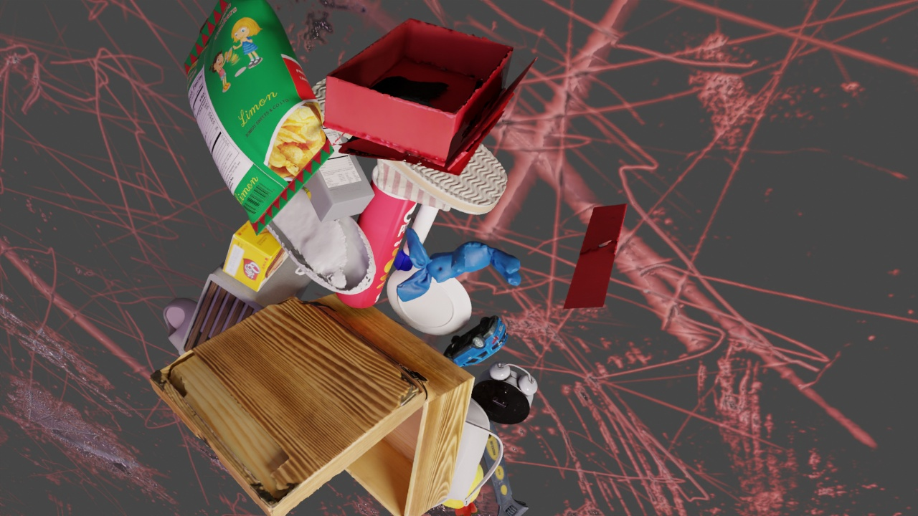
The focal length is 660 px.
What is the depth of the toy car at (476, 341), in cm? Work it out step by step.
Edges: (450, 360), (505, 325)
Physical size ≈ 9.7 cm
Size in the image = √((505 - 450)² + (360 - 325)²) = 65 px
Distance = focal length × physical size / size in the image = 660 × 9.7 / 65 = 98.5 cm
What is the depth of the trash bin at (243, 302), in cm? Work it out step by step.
Edges: (175, 345), (309, 278)
Physical size ≈ 24.0 cm
Size in the image = √((309 - 175)² + (345 - 278)²) = 150 px
Distance = focal length × physical size / size in the image = 660 × 24.0 / 150 = 105.6 cm
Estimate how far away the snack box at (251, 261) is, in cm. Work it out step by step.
Edges: (267, 229), (229, 275)
Physical size ≈ 8.7 cm
Size in the image = √((267 - 229)² + (275 - 229)²) = 60 px
Distance = focal length × physical size / size in the image = 660 × 8.7 / 60 = 95.7 cm
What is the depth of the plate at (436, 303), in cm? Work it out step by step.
Edges: (388, 301), (471, 301)
Physical size ≈ 12.3 cm
Size in the image = 471 - 388 = 83 px
Distance = focal length × physical size / size in the image = 660 × 12.3 / 83 = 97.8 cm
